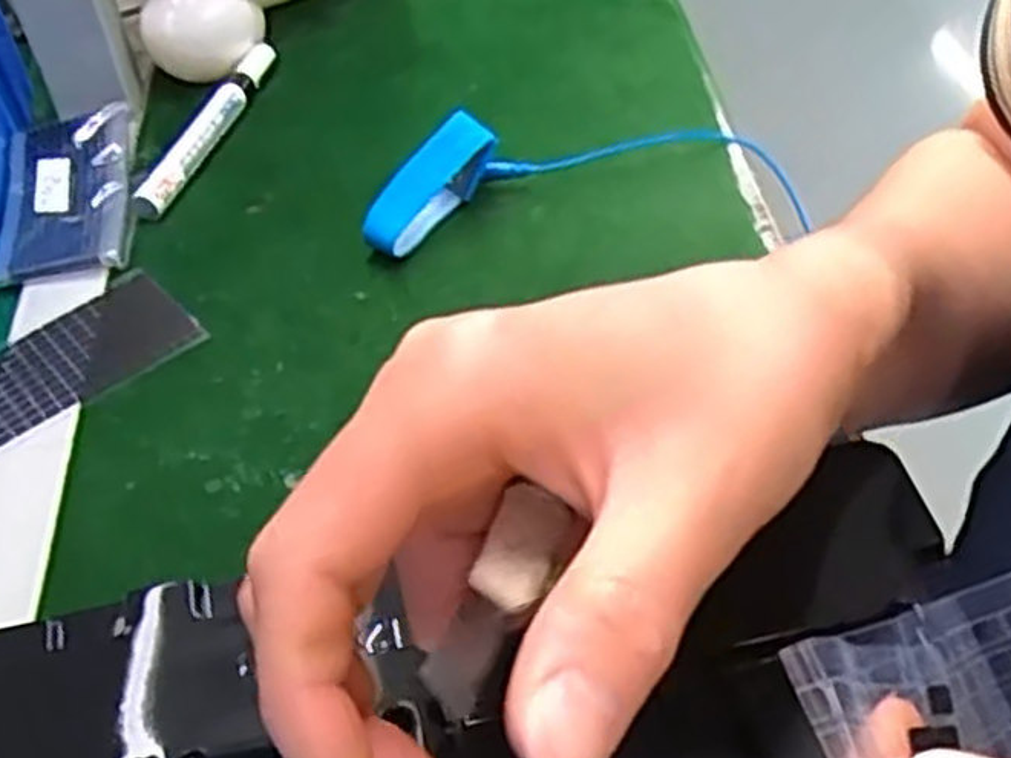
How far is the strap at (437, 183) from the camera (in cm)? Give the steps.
Opposite edges: (488, 128), (372, 248)
Physical size across the line of sight ≈ 7.4 cm
Apparent size = √((488 - 372)² + (248 - 128)²) = 167 px
Focal length ≈ 1060 px
Depth = focal length · physical size / apparent size = 1060 · 7.4 / 167 = 47.0 cm
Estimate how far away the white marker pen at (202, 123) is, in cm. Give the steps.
Opposite edges: (272, 46), (138, 216)
Physical size across the line of sight ≈ 11.2 cm
Apparent size = √((272 - 138)² + (216 - 46)²) = 216 px
Depth = focal length · physical size / apparent size = 1060 · 11.2 / 216 = 55.0 cm
